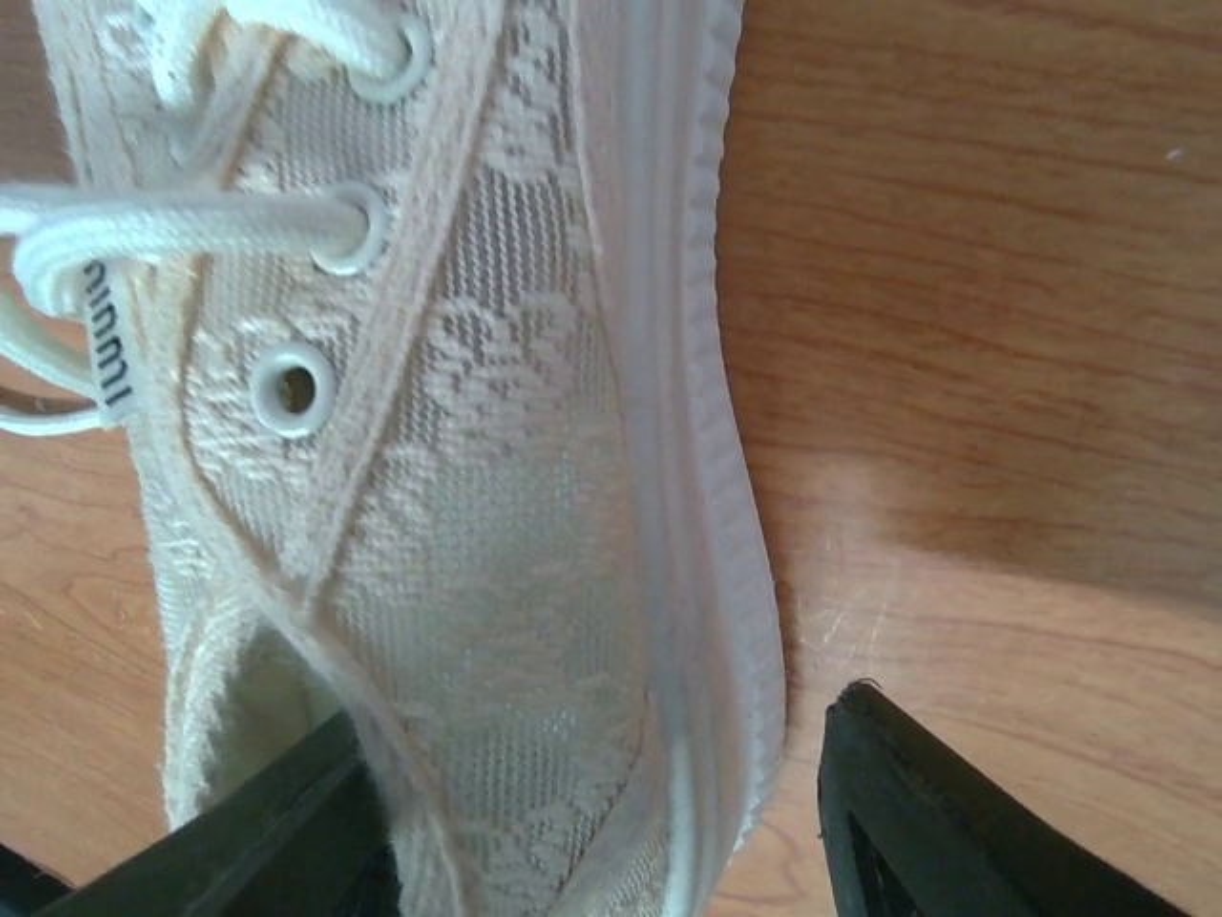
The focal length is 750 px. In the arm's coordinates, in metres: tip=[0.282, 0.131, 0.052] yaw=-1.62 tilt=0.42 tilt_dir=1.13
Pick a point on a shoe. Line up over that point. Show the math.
Shoe: pixel (379, 249)
Going straight down, the gripper lands at: (620, 722)
Gap right in the image ≈ -0.017 m
Gap up in the image ≈ 0.058 m
Image right, in the arm's axes = (cos(yaw), sin(yaw)) = (cos(-1.62), sin(-1.62)) = (-0.049, -0.999)
Image up, in the arm's axes = (-sin(yaw), cos(yaw)) = (0.999, -0.049)
Move = gap right × image right + gap up × image up = -0.017 × (-0.049, -0.999) + 0.058 × (0.999, -0.049) = (0.059, 0.014) m
Goal = tip + move = (0.282, 0.131) + (0.059, 0.014) = (0.341, 0.145) m
Distance to move = √(0.059² + 0.014²) = 0.061 m
Lined up already (within 0.02 m)? 0.061 ≥ 0.02, so no
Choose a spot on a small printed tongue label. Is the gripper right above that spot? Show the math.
Small printed tongue label: pixel (107, 316)
Going straight down, the gripper lands at: (620, 722)
Gap right in the image ≈ -0.050 m
Gap up in the image ≈ 0.052 m
Image right, in the arm's axes = (cos(yaw), sin(yaw)) = (cos(-1.62), sin(-1.62)) = (-0.049, -0.999)
Image up, in the arm's axes = (-sin(yaw), cos(yaw)) = (0.999, -0.049)
Move = gap right × image right + gap up × image up = -0.050 × (-0.049, -0.999) + 0.052 × (0.999, -0.049) = (0.054, 0.047) m
Goal = tip + move = (0.282, 0.131) + (0.054, 0.047) = (0.336, 0.178) m
Distance to move = √(0.054² + 0.047²) = 0.072 m
Lined up (within 0.02 m)? 0.072 ≥ 0.02, so no
